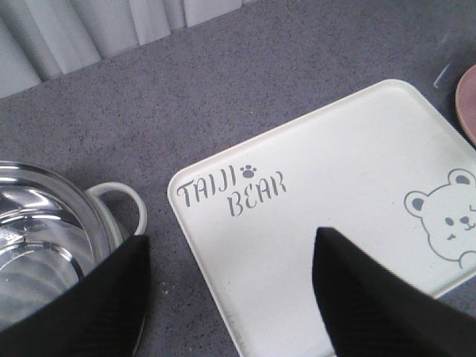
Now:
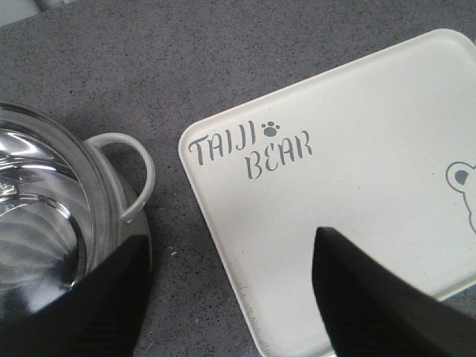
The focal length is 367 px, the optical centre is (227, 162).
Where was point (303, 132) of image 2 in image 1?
[277, 173]
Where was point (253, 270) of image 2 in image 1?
[239, 299]
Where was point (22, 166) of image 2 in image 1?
[31, 217]
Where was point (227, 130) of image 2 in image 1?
[210, 174]
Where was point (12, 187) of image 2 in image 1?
[19, 236]
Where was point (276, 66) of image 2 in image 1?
[250, 117]
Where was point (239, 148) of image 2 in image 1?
[222, 189]
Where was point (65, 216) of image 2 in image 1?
[68, 259]
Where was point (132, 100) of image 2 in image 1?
[125, 153]
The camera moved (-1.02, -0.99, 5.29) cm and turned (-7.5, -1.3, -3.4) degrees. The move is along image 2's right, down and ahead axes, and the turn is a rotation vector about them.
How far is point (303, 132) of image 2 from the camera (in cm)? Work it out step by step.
In image 1: (277, 173)
Lens distortion: small
Without the rotation = (277, 173) rotated by (7.5, 1.3, 3.4) degrees = (286, 128)
Parallax in x = 286 - 303 = -17 px
Pixels from centre = 286 - 227 = 59 px
Depth = (focal length * move right - pixels from centre * move ahead) / parallax = (367 * (-1.02) - 59 * 5.29) / (-17) = (-374.34 - 312.11) / (-17) = -686.45 / (-17) = 40.4 cm
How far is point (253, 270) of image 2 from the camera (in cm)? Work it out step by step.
In image 1: (239, 299)
Lens distortion: small
Without the rotation = (239, 299) rotated by (7.5, 1.3, 3.4) degrees = (240, 247)
Parallax in y = 247 - 270 = -23 px
Pixels from centre = 247 - 162 = 85 px
Depth = (focal length * move down - pixels from centre * move ahead) / parallax = (367 * (-0.99) - 85 * 5.29) / (-23) = (-363.33 - 449.65) / (-23) = -812.98 / (-23) = 35.3 cm
